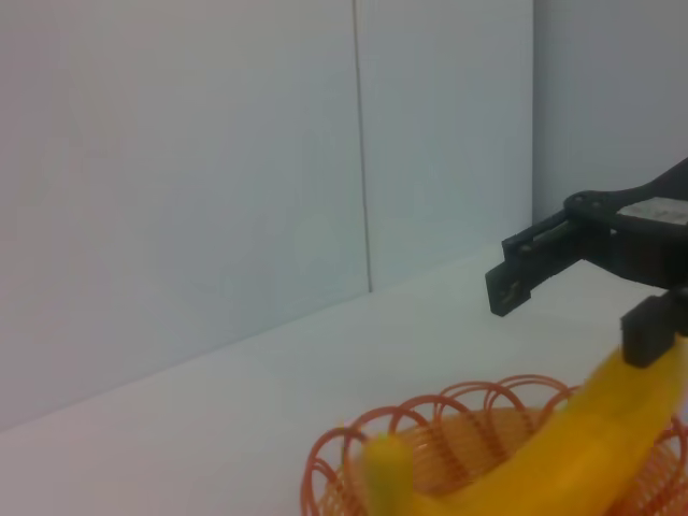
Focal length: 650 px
Q1. how far apart the surface at (335, 68) and the surface at (474, 449)
A1. 15.4in

Q2. how far apart the surface at (318, 364) and the surface at (177, 220)
A2. 6.1in

Q3. how far apart the surface at (89, 487) and the surface at (419, 187)
A3. 18.5in

